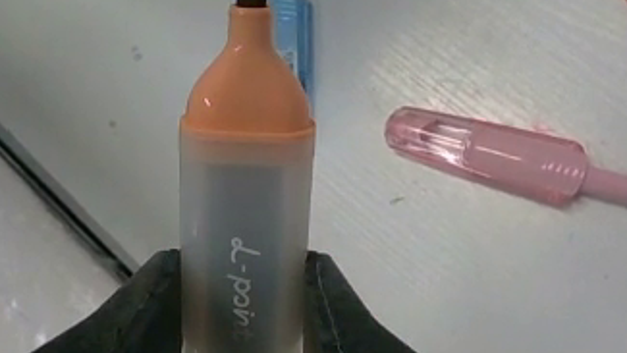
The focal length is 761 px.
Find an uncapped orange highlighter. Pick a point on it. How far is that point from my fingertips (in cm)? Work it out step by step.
Where the fingertips would meet: pixel (241, 271), depth ≈ 14.9 cm
Uncapped orange highlighter: pixel (249, 161), depth ≈ 12.8 cm
Ahead = object depth - fingertip depth = 12.8 - 14.9 = -2.1 cm
Right of the fingertips ≈ 0.2 cm
Down from the fingertips ≈ -2.1 cm
Total distance = sqrt(ahead^2 + right^2 + down^2) = sqrt((-2.1)^2 + 0.2^2 + (-2.1)^2) = 3.0 cm
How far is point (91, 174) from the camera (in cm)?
40.8
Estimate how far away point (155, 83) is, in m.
0.40
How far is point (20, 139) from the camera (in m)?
0.43
